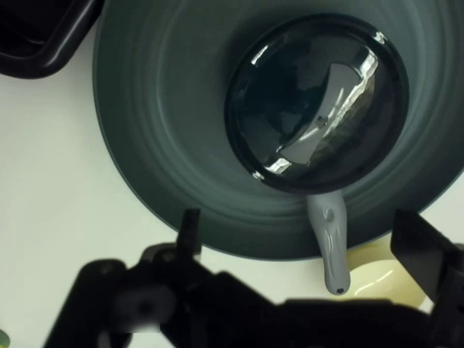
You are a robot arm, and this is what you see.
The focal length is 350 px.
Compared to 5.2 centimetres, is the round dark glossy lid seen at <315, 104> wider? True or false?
true

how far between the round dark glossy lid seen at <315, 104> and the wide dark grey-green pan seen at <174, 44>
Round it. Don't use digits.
ten centimetres

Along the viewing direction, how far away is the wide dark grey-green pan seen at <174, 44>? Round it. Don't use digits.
twenty-three centimetres

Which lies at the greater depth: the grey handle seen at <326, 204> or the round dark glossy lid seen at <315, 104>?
the grey handle

